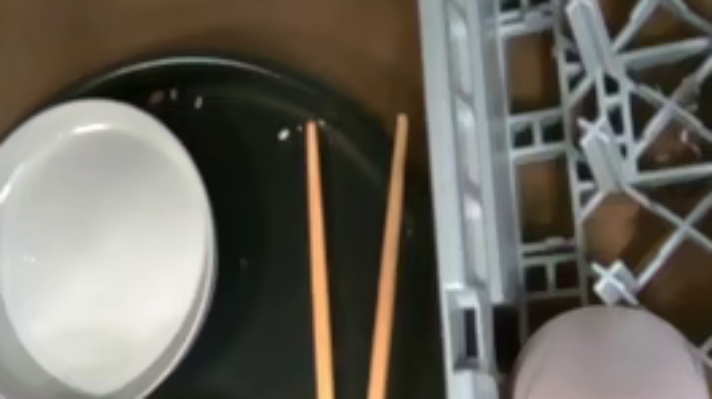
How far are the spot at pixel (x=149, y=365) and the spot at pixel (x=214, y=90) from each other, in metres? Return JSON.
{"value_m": 0.159}
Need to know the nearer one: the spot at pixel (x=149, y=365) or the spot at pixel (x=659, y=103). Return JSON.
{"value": "spot at pixel (x=659, y=103)"}
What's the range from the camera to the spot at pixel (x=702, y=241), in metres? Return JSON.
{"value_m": 0.373}
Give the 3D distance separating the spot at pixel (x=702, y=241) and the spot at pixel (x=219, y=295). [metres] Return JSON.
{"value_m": 0.243}
